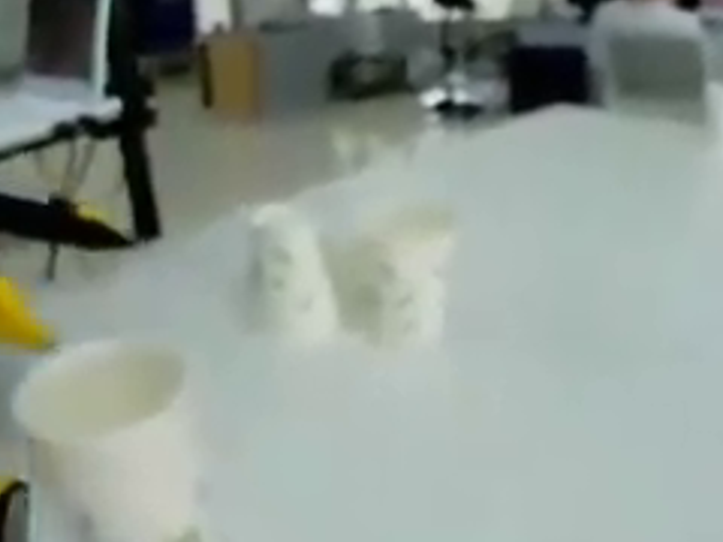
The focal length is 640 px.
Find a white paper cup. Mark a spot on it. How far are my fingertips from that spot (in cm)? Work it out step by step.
Where the fingertips would meet: at (445, 474), depth: about 12.8 cm
White paper cup: at (290, 287), depth: about 43.2 cm
Forward = object depth - fingertip depth = 43.2 - 12.8 = 30.4 cm
Right of the fingertips: about -8.1 cm
Down from the fingertips: about -0.5 cm
Total distance = sqrt(forward^2 + right^2 + down^2) = sqrt(30.4^2 + (-8.1)^2 + (-0.5)^2) = 31.5 cm
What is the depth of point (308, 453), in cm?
32.3
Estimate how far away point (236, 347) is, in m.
0.435
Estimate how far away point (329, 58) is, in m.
5.537
